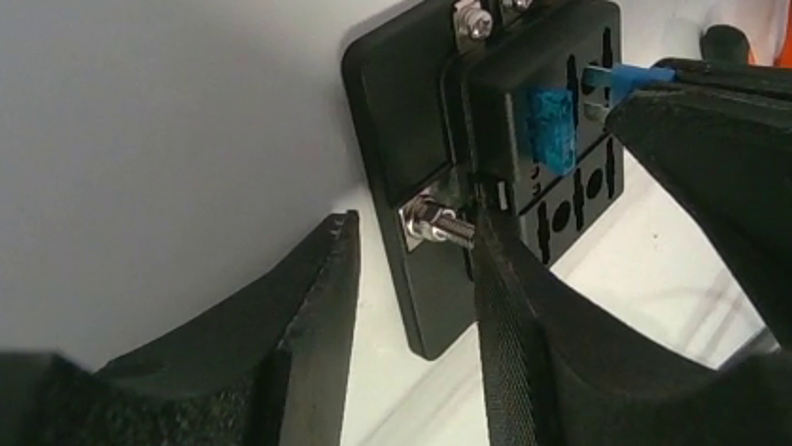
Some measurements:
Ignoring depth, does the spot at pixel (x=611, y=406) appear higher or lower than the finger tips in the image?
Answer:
lower
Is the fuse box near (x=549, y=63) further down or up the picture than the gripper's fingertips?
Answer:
up
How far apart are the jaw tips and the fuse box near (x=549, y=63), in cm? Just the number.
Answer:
4.8
